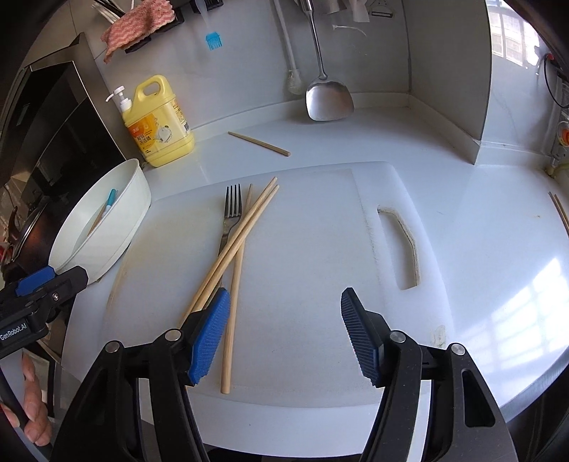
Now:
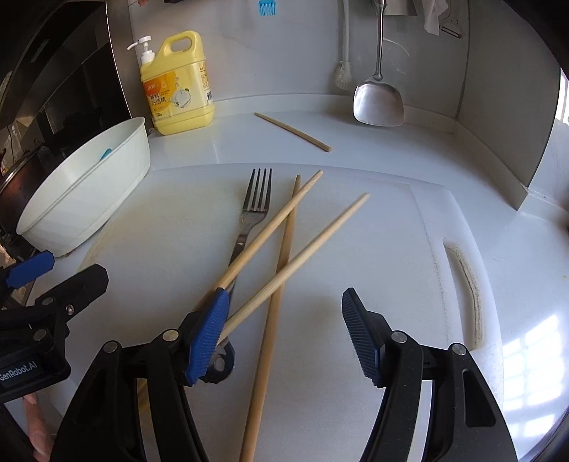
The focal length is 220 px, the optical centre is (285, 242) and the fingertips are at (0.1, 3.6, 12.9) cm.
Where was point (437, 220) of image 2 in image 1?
[373, 192]
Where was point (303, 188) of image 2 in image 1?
[264, 193]
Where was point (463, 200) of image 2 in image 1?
[410, 170]
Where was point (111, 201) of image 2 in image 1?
[128, 230]
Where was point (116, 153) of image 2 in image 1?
[124, 193]
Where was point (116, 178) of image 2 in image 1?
[128, 212]
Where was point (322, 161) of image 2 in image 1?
[281, 166]
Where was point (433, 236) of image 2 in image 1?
[367, 205]
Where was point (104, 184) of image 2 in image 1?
[119, 218]
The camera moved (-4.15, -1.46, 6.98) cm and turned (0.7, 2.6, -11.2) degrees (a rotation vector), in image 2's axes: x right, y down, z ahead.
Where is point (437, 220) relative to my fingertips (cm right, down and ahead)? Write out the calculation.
Match in image 1: (373, 192)
Lens distortion: too large to triangulate
Depth by eye ≈ 16.7 cm
Right of the camera ≈ 14.0 cm
Down from the camera ≈ -2.1 cm
Offset = (right, down, depth) − fingertips = (14.0, -2.1, 16.7) − (0.1, 3.6, 12.9) = (13.9, -5.7, 3.8) cm
Between the fingers? no
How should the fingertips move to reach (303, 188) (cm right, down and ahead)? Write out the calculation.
Match in image 1: (264, 193)
Lens distortion: small
Corrected for the turn = (264, 193) rotated by (-0.7, -2.6, 11.2) degrees = (264, 191)
Shift in x = 264 − 303 = -39 px
Pixels from centre = 264 − 285 = -21 px
Depth = (focal length × move right − pixels from centre × move ahead) / shift = (220 × (-4.15) − (-21) × 6.98) / (-39) = (-913 − (-146.58)) / (-39) = -766.42 / (-39) = 19.7 cm
Right of the camera = (x − centre x) × depth / focal length = (303 − 285) × 19.7 / 220 = 1.6 cm
Down from the camera = (y − centre y) × depth / focal length = (188 − 242) × 19.7 / 220 = -4.8 cm
Offset = (right, down, depth) − fingertips = (1.6, -4.8, 19.7) − (0.1, 3.6, 12.9) = (1.5, -8.4, 6.8) cm
Between the fingers? no
